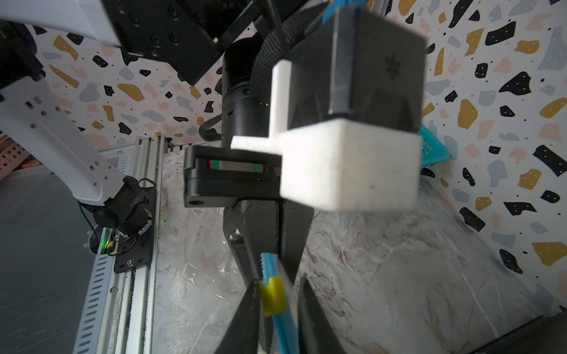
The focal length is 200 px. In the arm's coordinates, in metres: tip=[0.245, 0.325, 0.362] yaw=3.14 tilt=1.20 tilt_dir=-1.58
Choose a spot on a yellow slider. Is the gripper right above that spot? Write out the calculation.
Yellow slider: pixel (273, 295)
Going straight down, the gripper lands at: (275, 345)
Error right in the picture ~ -0.003 m
Error up in the picture ~ -0.004 m
Picture right, in the arm's axes = (cos(yaw), sin(yaw)) = (cos(3.14), sin(3.14)) = (-1.000, 0.002)
Picture up, in the arm's axes = (-sin(yaw), cos(yaw)) = (-0.002, -1.000)
Move = error right * picture right + error up * picture up = -0.003 * (-1.000, 0.002) + (-0.004) * (-0.002, -1.000) = (0.003, 0.004) m
New position = tip + move = (0.245, 0.325) + (0.003, 0.004) = (0.248, 0.329) m
Length of the move = sqrt(0.003**2 + 0.004**2) = 0.005 m
Lined up (within 0.02 m)? 0.005 < 0.02, so yes
